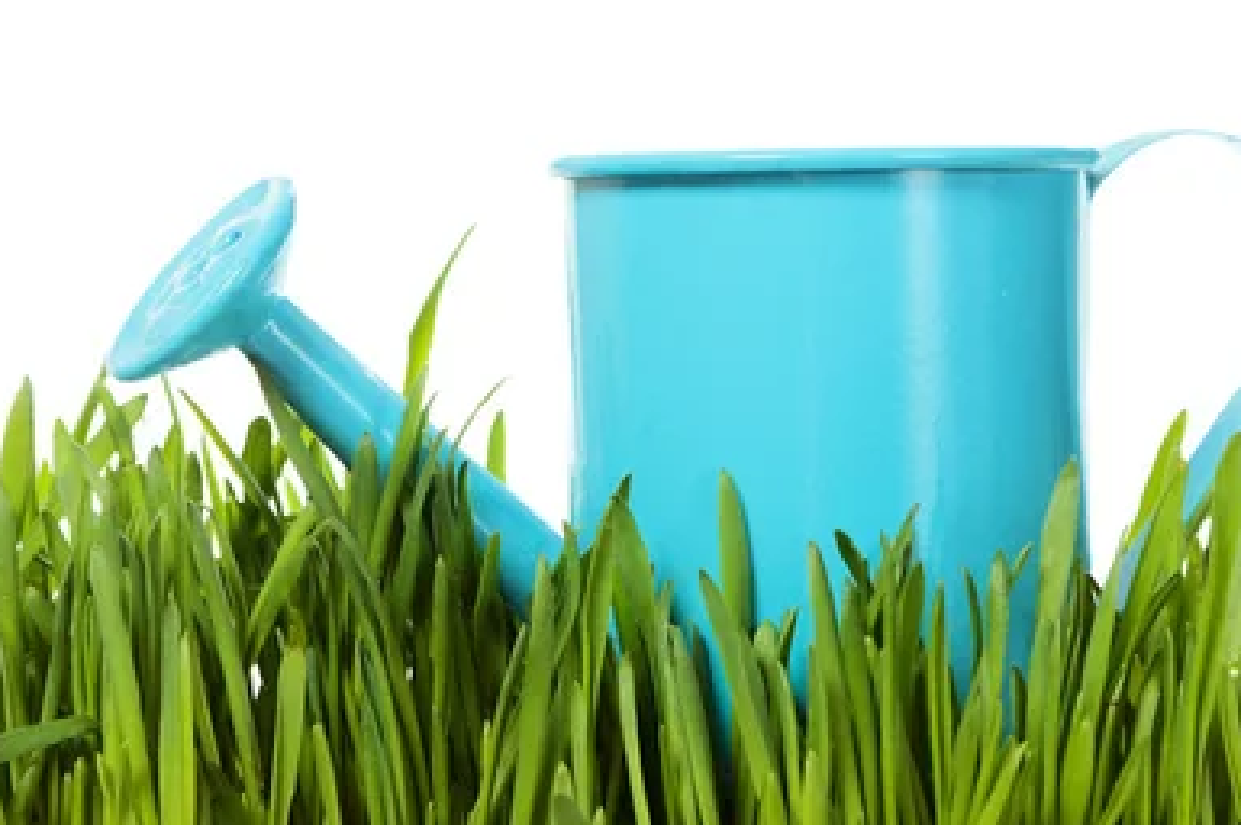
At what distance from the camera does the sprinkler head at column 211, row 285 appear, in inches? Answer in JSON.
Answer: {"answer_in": 21.9}
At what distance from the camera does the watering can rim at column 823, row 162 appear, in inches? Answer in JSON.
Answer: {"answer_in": 21.2}
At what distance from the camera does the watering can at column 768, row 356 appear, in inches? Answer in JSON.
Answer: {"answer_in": 21.5}
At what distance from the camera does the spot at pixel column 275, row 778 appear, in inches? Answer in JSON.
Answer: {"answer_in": 21.4}
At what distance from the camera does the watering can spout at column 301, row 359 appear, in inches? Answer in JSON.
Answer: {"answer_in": 22.3}
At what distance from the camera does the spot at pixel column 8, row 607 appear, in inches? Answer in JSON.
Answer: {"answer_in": 21.8}
